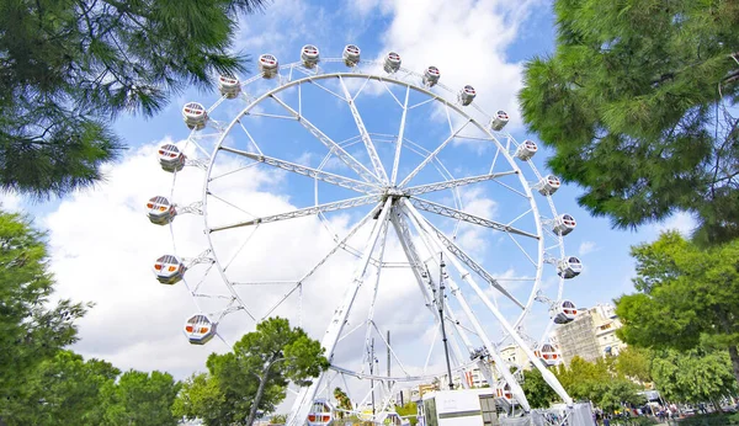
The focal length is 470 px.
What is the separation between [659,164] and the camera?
6.98 meters

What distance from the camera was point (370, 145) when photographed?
25.0 m

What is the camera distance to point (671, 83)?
18.9 ft

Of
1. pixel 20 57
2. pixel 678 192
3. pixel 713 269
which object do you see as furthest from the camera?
pixel 713 269

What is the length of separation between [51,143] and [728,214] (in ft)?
30.3

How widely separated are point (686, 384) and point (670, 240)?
14.6m

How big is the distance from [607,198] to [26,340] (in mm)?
14092

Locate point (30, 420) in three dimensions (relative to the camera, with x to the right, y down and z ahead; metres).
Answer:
(-10.74, 6.57, 14.73)

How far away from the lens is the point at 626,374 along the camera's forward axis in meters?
55.8

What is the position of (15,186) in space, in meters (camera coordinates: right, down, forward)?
(-3.79, -0.28, 4.98)

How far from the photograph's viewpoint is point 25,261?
12.7 m

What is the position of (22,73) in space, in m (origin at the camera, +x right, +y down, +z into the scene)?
(-3.23, -1.30, 4.34)

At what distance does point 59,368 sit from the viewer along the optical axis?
18672mm

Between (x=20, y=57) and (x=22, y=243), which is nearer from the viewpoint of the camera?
(x=20, y=57)

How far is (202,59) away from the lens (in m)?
4.97

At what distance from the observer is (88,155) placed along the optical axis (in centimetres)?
524

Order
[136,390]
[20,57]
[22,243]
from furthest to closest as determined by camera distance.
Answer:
[136,390], [22,243], [20,57]

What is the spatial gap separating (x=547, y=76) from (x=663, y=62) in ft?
5.18

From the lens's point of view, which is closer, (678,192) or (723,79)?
(723,79)

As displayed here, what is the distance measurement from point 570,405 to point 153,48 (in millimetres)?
18738

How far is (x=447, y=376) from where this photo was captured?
21.1 metres

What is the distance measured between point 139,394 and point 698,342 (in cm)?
3490

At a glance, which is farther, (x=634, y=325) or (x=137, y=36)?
(x=634, y=325)
